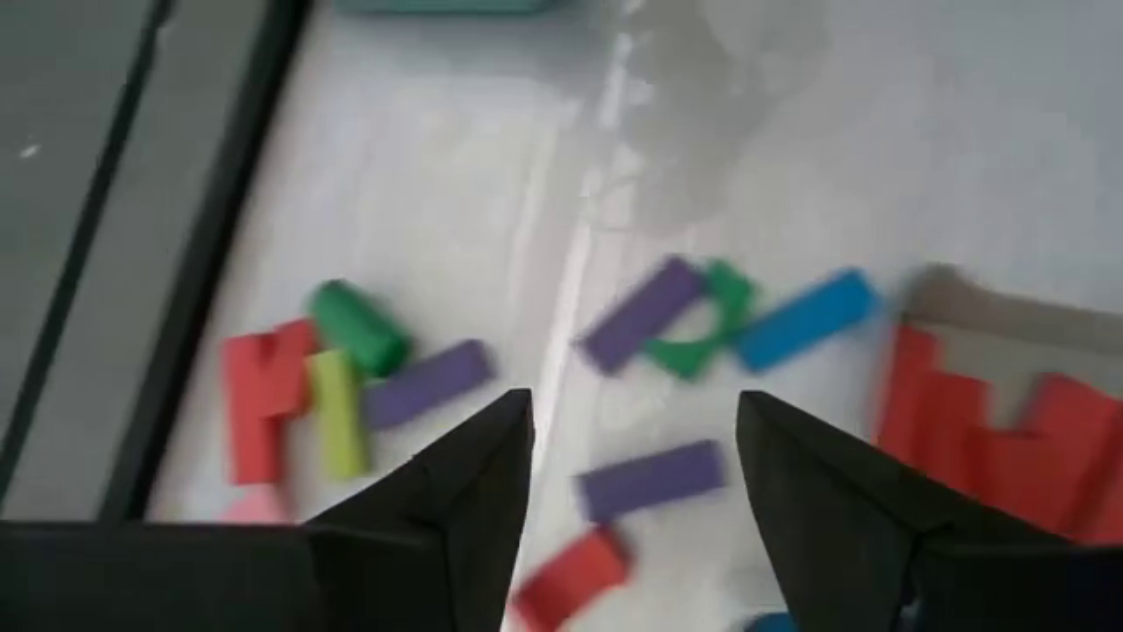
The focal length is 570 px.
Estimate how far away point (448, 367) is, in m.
0.32
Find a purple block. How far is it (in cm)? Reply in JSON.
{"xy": [657, 480], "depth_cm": 29.1}
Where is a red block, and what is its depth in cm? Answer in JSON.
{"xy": [264, 357], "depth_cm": 34.7}
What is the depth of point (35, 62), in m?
0.45
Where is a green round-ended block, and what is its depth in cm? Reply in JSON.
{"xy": [357, 327], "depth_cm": 32.4}
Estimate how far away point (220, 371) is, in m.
0.37
